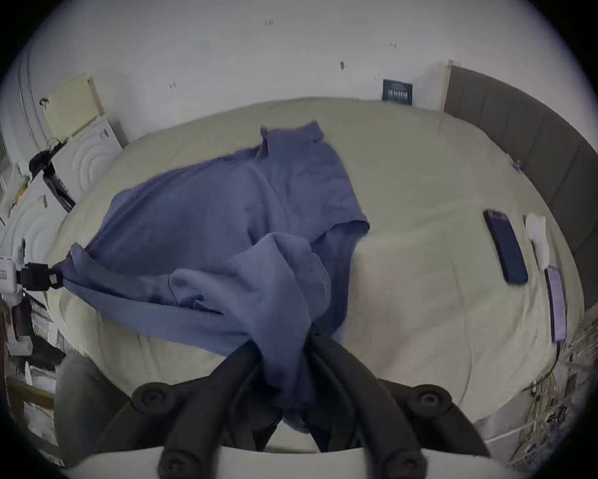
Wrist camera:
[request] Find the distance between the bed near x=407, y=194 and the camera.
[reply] Roughly 27.2 centimetres.
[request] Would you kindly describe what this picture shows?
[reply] A robot gripper holds a blue garment spread over a bed with a pale cover, with a grey headboard and a few small items on the right and a white wall behind.
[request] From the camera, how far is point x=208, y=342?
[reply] Roughly 14.3 centimetres.
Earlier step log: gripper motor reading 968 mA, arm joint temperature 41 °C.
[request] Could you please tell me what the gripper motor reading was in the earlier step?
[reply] 968 mA
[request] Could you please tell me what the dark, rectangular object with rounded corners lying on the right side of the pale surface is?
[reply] A smartphone
